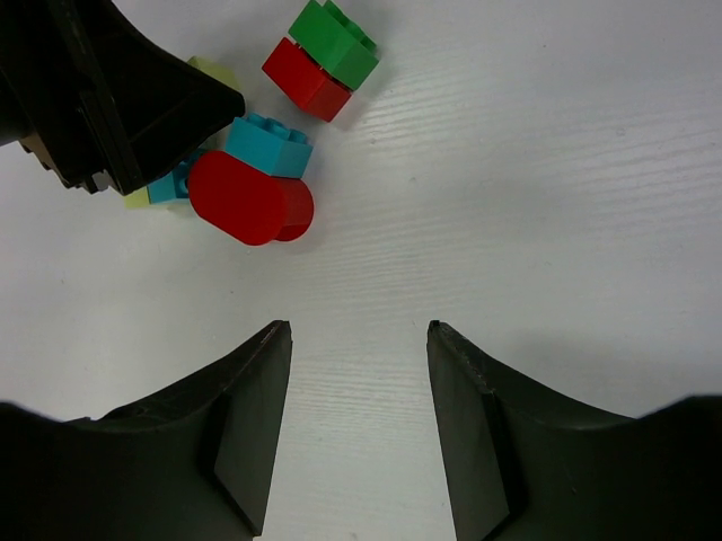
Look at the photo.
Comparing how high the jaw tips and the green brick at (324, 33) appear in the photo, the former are lower.
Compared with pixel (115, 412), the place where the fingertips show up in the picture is higher.
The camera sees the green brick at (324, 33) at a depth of 200 mm.
